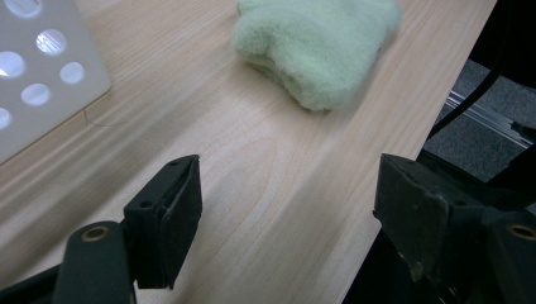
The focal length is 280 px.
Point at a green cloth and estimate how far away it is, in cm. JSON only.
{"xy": [311, 41], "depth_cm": 12.9}
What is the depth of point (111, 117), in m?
0.127
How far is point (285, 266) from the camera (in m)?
0.107
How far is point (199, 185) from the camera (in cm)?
9.2
